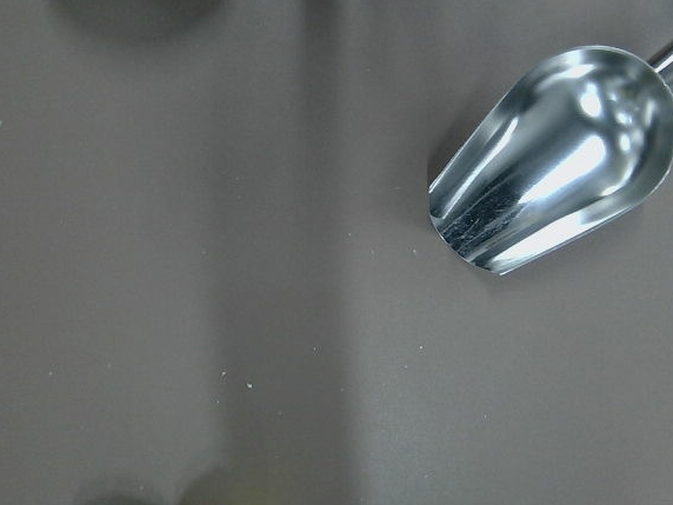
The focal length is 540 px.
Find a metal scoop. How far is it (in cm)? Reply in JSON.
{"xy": [578, 144], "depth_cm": 31.8}
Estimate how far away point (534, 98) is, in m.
0.317
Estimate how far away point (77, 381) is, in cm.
37.6
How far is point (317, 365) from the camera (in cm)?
36.3
